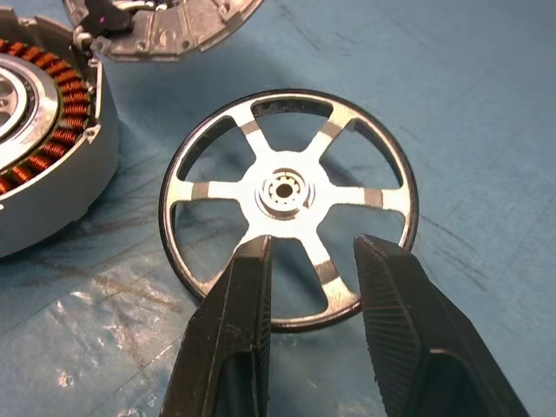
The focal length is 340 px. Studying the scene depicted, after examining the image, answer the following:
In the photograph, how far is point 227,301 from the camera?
0.223 ft

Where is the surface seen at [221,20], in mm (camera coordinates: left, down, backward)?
(20, -70, -125)

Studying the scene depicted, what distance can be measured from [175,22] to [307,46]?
0.334 ft

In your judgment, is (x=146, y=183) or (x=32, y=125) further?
(x=146, y=183)

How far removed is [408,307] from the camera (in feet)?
0.22

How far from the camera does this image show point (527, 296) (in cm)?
14.3

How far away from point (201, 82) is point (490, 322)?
0.17 metres

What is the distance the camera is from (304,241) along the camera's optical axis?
4.15 inches

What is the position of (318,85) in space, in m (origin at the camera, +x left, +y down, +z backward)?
(-0.025, -0.069, -0.191)

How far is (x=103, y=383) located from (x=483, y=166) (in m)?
0.19

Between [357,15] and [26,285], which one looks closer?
[26,285]

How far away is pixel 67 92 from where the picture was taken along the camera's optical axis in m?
0.12

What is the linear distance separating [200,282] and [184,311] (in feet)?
0.04

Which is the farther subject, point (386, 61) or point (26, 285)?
point (386, 61)

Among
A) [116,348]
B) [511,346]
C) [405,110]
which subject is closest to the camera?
[116,348]

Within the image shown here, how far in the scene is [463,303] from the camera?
5.40 inches

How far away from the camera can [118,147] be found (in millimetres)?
147

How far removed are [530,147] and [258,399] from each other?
210mm

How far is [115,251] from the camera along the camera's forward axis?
126 mm

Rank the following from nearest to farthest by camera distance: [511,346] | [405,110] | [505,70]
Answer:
[511,346], [405,110], [505,70]

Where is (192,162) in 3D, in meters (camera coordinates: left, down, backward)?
(0.029, -0.017, -0.124)

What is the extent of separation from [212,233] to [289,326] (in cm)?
4.7

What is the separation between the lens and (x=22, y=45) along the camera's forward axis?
0.433 ft
